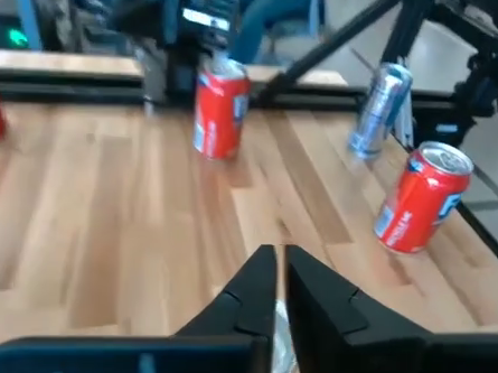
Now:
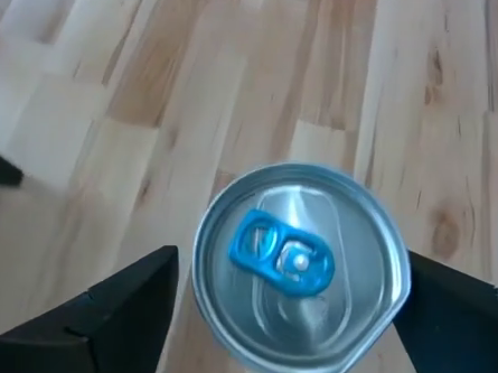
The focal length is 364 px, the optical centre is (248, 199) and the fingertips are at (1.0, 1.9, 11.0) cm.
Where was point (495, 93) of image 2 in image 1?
[322, 232]
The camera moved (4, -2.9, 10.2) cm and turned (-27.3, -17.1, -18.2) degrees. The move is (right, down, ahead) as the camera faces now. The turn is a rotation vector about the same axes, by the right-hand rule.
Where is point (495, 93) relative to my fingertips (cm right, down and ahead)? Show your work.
Same point in image 1: (322, 232)
Lens distortion: small, but the parallax is too slight for a reliable depth
Depth ~ 26.9 cm
Right of the camera ~ 18.5 cm
Down from the camera ~ -7.9 cm
From the fingertips = (right, down, depth) - fingertips = (18.5, -7.9, 26.9) - (1.0, 1.9, 11.0) = (17.5, -9.8, 15.9) cm
Would the fingertips close on that exact spot? no
